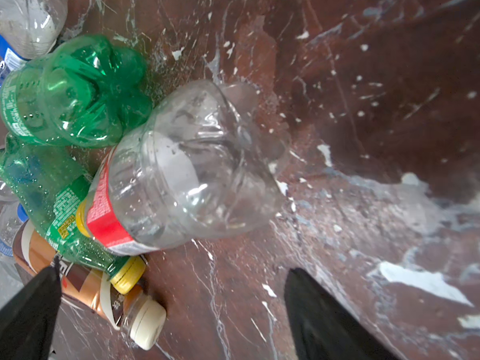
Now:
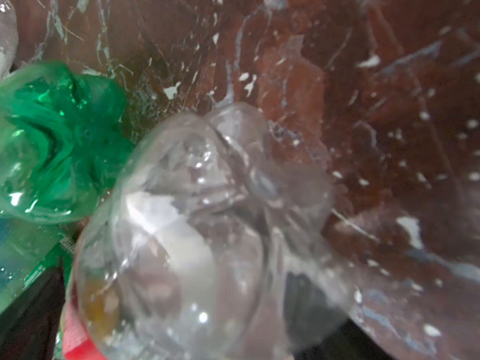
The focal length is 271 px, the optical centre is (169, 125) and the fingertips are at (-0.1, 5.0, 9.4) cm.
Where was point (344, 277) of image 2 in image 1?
[285, 192]
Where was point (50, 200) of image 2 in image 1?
[91, 129]
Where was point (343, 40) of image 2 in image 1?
[288, 20]
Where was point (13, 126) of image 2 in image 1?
[70, 76]
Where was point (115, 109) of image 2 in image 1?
[137, 73]
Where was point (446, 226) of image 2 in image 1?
[346, 149]
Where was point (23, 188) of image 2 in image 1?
[75, 119]
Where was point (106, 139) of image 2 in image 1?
[130, 93]
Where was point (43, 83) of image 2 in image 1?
[91, 49]
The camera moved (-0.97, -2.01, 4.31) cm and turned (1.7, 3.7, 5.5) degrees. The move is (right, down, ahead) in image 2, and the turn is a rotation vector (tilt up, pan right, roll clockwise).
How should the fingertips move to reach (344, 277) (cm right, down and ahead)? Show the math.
Match in image 1: (285, 192)
Lens distortion: small
With the camera's turn undone = (285, 192) rotated by (-1.7, -3.7, -5.5) degrees = (272, 188)
Parallax in y = 188 − 277 = -89 px
Pixels from centre = 188 − 125 = 63 px
Depth = (focal length × move down − pixels from centre × move ahead) ÷ parallax = (271 × (-2.01) − 63 × 4.31) ÷ (-89) = (-544.71 − 271.53) ÷ (-89) = -816.24 ÷ (-89) = 9.2 cm
Right of the camera ≈ 6.0 cm
Down from the camera ≈ 4.8 cm
Offset = (right, down, depth) − fingertips = (6.0, 4.8, 9.2) − (-0.1, 5.0, 9.4) = (6.1, -0.2, -0.2) cm
Would the fingertips close on that exact spot? no
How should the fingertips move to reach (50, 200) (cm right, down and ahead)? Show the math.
Match in image 1: (91, 129)
Lens distortion: small, but non-square pixels can throw off triangulation
Estimated depth ≈ 9.7 cm
Right of the camera ≈ -4.2 cm
Down from the camera ≈ 2.5 cm
Offset = (right, down, depth) − fingertips = (-4.2, 2.5, 9.7) − (-0.1, 5.0, 9.4) = (-4.1, -2.5, 0.3) cm
Would the fingertips close on that exact spot? no
